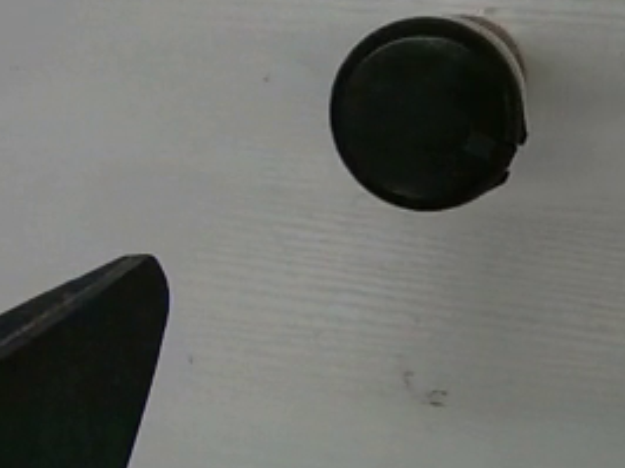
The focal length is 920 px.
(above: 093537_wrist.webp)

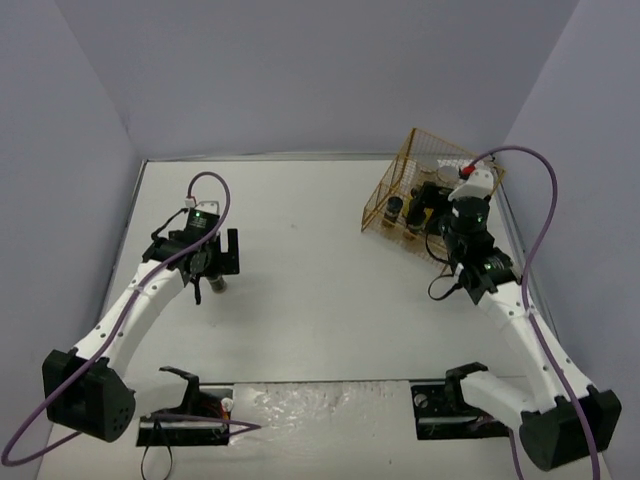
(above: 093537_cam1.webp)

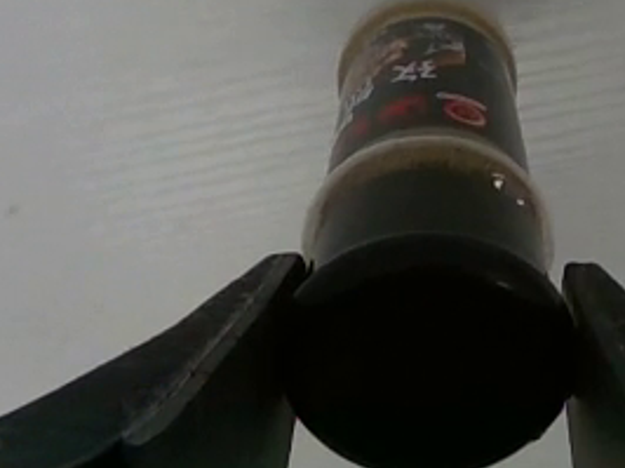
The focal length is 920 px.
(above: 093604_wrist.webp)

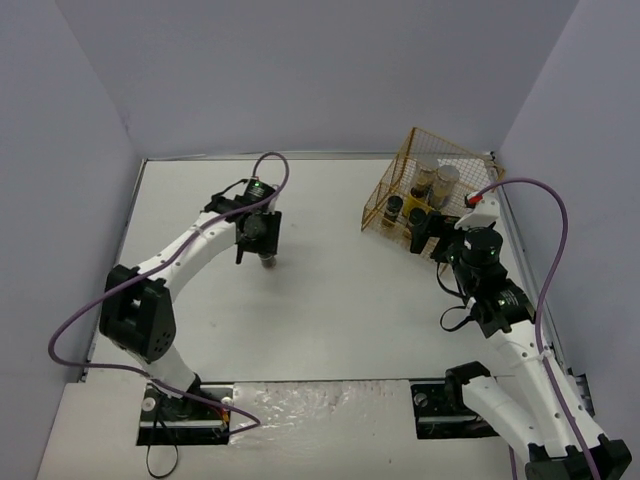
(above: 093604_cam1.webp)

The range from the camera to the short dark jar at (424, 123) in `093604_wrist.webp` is 15 centimetres.
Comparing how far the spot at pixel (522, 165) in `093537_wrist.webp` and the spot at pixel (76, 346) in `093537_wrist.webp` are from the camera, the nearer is the spot at pixel (76, 346) in `093537_wrist.webp`.
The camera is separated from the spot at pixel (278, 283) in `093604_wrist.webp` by 13 centimetres.
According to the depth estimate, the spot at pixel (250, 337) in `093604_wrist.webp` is 11 centimetres from the camera.
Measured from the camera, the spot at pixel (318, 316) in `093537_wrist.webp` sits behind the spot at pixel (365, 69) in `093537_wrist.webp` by 13 centimetres.
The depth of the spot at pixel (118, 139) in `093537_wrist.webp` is 31 centimetres.
